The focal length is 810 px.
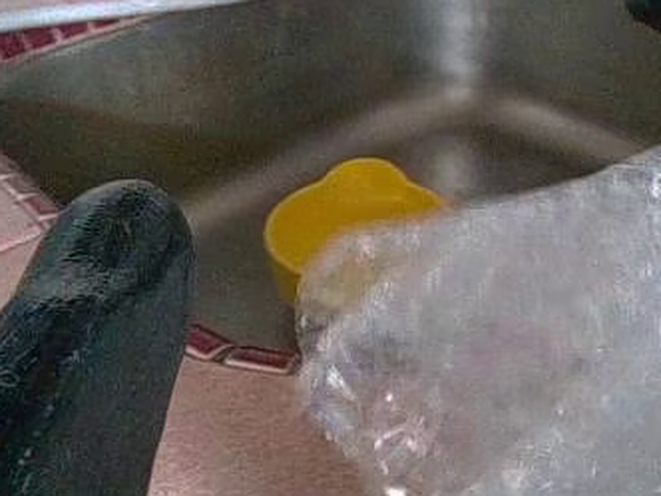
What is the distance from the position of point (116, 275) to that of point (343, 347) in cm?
9.3

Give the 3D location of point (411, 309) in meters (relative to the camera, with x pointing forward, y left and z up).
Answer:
(0.174, -0.018, -0.014)

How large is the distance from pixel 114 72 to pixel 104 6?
3.6cm

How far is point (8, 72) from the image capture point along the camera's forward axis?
420mm

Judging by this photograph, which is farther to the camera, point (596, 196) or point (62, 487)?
point (596, 196)

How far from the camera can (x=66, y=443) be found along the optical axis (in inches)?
2.60

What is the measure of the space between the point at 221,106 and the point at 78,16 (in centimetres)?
10.4

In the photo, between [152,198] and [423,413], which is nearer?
[152,198]

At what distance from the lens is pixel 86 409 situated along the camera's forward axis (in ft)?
0.227

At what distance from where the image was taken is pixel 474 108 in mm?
623

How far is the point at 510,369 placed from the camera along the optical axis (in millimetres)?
165

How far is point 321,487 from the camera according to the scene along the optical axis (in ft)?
0.597

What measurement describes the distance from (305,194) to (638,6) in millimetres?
219

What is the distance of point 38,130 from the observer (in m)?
0.437

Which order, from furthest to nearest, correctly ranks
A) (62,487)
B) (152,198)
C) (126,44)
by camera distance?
(126,44) > (152,198) > (62,487)

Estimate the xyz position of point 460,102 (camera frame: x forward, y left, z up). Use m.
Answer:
(0.625, -0.103, 0.115)

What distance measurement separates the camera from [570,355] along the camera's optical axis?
16.7cm

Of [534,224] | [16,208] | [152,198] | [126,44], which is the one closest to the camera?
[152,198]

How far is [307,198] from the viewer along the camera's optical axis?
0.478m

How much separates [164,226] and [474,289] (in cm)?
9.9

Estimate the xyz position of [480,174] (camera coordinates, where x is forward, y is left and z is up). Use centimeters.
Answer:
(57.9, -11.0, 5.4)

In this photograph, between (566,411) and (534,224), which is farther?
(534,224)

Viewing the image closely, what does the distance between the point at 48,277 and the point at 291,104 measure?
0.480 metres
